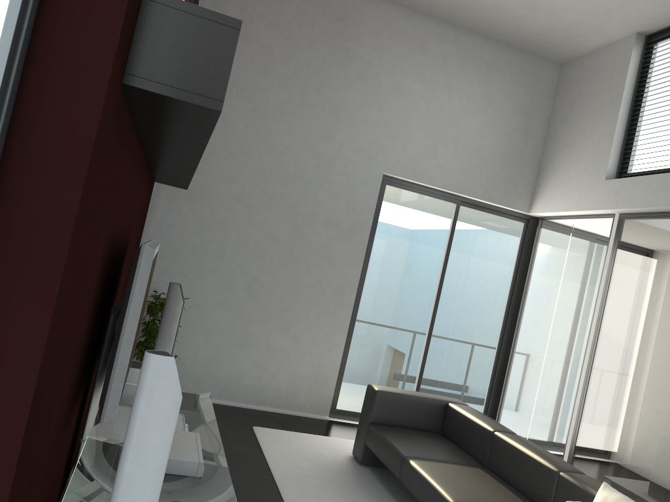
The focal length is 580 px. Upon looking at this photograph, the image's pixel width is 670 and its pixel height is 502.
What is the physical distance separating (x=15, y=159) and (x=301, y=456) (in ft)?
12.7

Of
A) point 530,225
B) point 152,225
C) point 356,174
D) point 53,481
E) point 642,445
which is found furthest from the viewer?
point 530,225

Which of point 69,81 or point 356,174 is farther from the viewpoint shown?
point 356,174

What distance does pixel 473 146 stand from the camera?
21.4 ft

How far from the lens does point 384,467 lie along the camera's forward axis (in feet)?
16.2

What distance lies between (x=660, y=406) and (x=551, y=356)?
4.70 feet

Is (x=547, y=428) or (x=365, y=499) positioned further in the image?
(x=547, y=428)

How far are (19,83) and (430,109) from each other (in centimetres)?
536

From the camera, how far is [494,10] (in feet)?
19.4

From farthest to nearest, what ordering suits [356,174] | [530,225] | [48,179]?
[530,225], [356,174], [48,179]

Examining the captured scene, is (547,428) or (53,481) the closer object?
(53,481)

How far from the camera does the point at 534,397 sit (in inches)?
243

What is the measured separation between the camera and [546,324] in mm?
6257

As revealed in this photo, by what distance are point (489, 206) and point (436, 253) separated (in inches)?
33.7

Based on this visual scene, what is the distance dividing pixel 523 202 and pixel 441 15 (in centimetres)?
229

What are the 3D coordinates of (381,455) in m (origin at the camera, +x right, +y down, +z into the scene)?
(0.36, 1.58, 4.46)

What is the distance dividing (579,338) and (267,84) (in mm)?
4009

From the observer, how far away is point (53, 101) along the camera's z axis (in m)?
1.47

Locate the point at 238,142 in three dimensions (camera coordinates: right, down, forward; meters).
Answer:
(-0.96, -1.08, 5.80)

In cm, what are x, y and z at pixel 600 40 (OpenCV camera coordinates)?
(276, -219, 604)

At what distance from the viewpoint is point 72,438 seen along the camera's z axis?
301cm

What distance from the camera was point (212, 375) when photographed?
5805mm

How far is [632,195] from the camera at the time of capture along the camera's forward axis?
5271 millimetres
